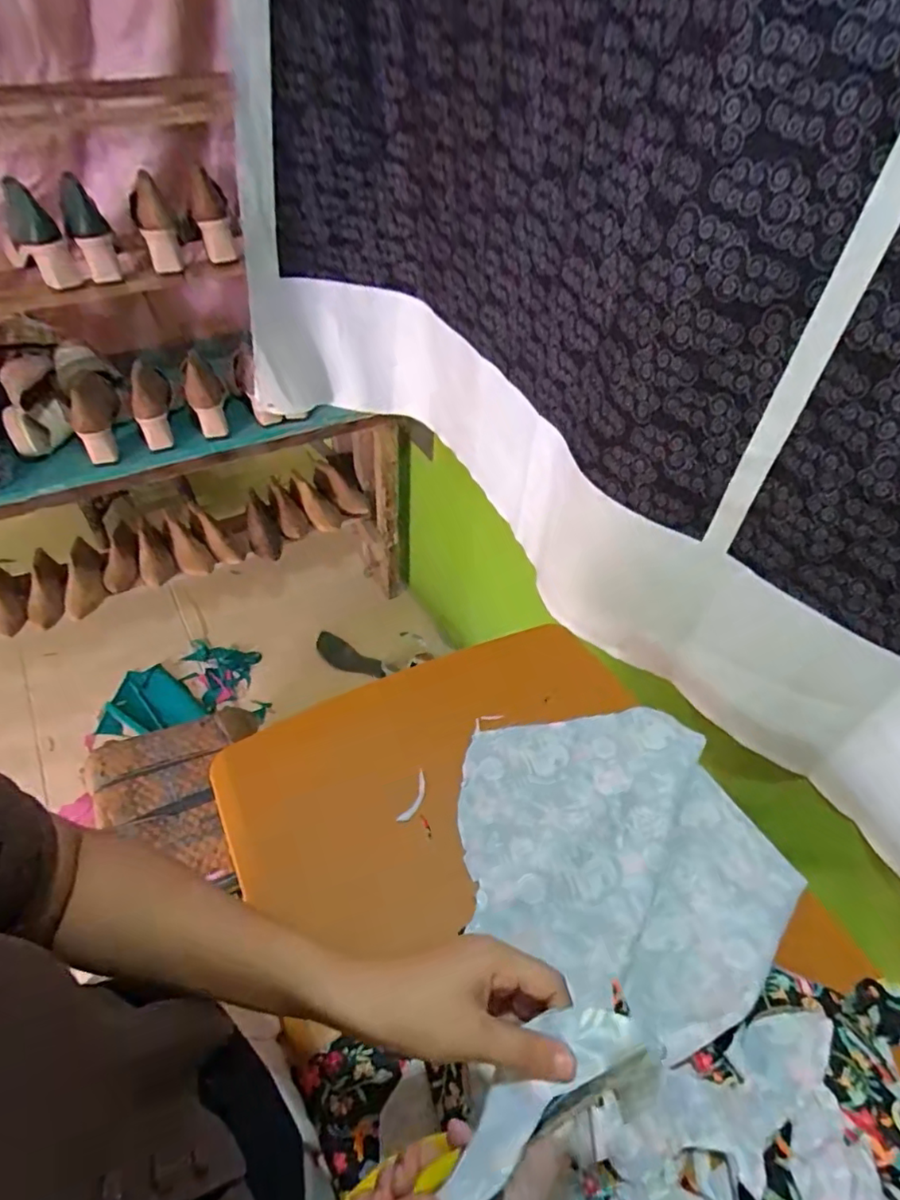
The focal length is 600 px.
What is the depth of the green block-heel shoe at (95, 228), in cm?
100.1
